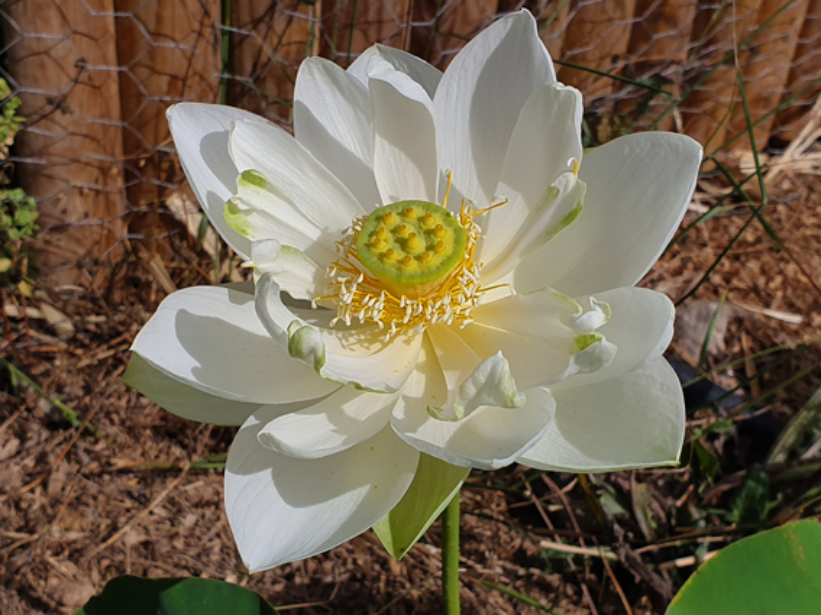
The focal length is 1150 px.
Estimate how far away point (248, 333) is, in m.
0.371
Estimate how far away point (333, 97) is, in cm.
38.5
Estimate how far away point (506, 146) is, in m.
0.381
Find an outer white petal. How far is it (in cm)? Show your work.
Pixel: (223, 349)
Opposite edges: (152, 317), (326, 394)
Size in the image = sqrt((326 - 152)^2 + (394 - 317)^2) = 190 px
Real size: about 6.0 cm
Depth = focal length * real size / size in the image = 1150 * 6.0 / 190 = 36.3 cm
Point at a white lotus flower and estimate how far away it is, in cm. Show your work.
Pixel: (420, 290)
Opposite edges: (168, 407), (698, 155)
Size in the image = sqrt((698 - 168)^2 + (407 - 155)^2) = 587 px
Real size: about 18.6 cm
Depth = focal length * real size / size in the image = 1150 * 18.6 / 587 = 36.4 cm
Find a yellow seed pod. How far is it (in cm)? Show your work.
Pixel: (411, 246)
Opposite edges: (356, 251), (466, 240)
Size in the image = sqrt((466 - 356)^2 + (251 - 240)^2) = 111 px
Real size: about 3.6 cm
Depth = focal length * real size / size in the image = 1150 * 3.6 / 111 = 37.3 cm
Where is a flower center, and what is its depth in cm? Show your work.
Pixel: (407, 268)
Opposite edges: (314, 301), (495, 206)
Size in the image = sqrt((495 - 314)^2 + (301 - 206)^2) = 204 px
Real size: about 6.7 cm
Depth = focal length * real size / size in the image = 1150 * 6.7 / 204 = 37.8 cm
